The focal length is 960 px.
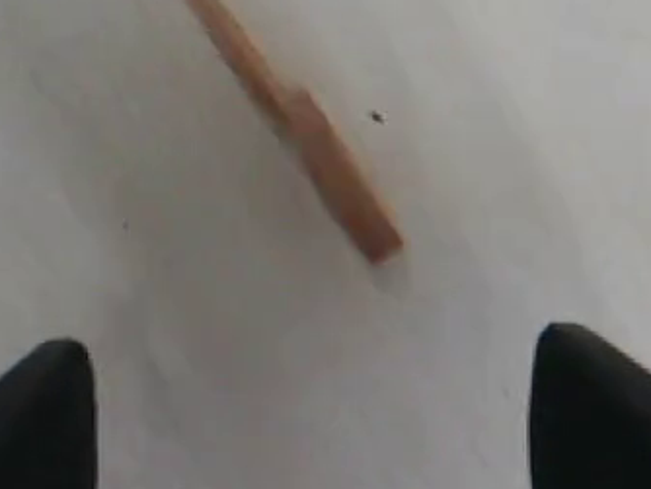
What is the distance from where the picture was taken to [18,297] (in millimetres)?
161

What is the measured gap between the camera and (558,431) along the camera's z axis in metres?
0.11

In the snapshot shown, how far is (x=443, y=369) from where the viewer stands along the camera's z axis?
6.62 inches

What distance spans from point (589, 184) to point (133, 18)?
0.08m

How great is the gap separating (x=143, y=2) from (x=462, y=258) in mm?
68

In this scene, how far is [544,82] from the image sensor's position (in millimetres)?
158

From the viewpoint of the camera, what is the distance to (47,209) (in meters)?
0.16

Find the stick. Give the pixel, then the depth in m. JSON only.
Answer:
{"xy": [225, 30], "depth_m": 0.153}

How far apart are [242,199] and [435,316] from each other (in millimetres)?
39

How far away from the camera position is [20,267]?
160 mm

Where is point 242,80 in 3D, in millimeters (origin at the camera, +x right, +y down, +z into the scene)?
(-14, -27, 155)

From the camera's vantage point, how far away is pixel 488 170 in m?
0.16

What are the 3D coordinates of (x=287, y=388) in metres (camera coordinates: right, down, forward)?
(-0.007, 0.025, 0.167)

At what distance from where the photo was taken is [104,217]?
159mm
